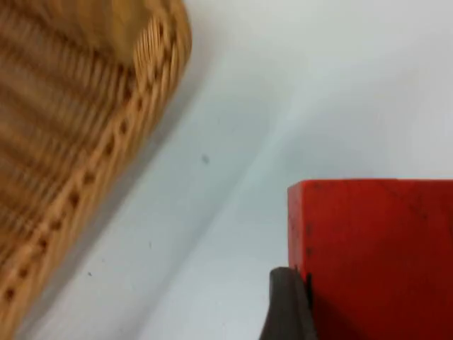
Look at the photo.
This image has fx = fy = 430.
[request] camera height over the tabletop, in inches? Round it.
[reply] 10 inches.
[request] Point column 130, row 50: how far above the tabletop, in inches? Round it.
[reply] 1 inch.
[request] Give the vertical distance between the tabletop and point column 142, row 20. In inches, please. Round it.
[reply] 2 inches.
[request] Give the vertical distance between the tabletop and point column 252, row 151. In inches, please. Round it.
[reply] 0 inches.
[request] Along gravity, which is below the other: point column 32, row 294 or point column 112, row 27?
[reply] Point column 112, row 27.
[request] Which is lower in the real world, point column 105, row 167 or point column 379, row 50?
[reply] Point column 379, row 50.
